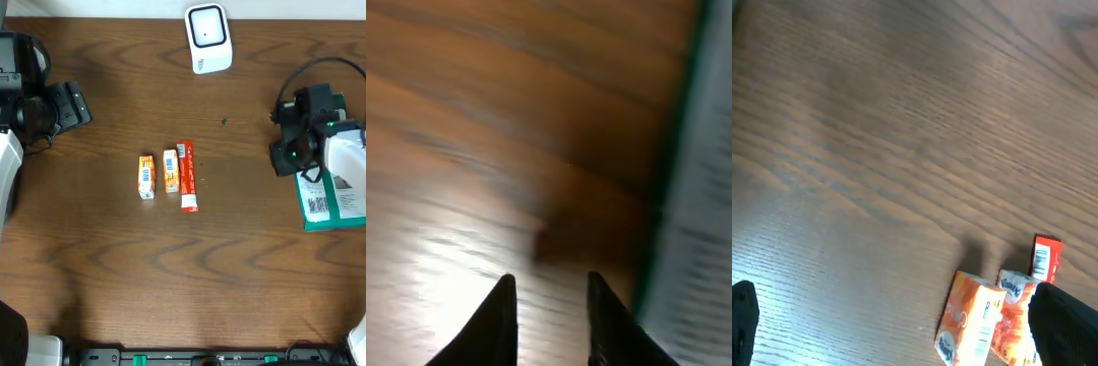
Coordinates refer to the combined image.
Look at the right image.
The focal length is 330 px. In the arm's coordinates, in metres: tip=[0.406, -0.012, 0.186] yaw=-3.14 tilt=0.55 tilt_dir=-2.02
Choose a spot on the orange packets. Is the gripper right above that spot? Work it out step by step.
Orange packets: at (971, 315)
Where the gripper would land: (831, 228)
Gap right in the image ≈ 0.105 m
Gap up in the image ≈ -0.064 m
Image right, in the arm's axes = (cos(yaw), sin(yaw)) = (cos(-3.14), sin(-3.14)) = (-1.000, -0.002)
Image up, in the arm's axes = (-sin(yaw), cos(yaw)) = (0.002, -1.000)
Move = gap right · image right + gap up · image up = 0.105 · (-1.000, -0.002) + (-0.064) · (0.002, -1.000) = (-0.105, 0.064) m
New position = tip + move = (0.406, -0.012) + (-0.105, 0.064) = (0.301, 0.052) m
Distance to move = √((-0.105)² + 0.064²) = 0.123 m
Lined up (within 0.02 m)? 0.123 ≥ 0.02, so no
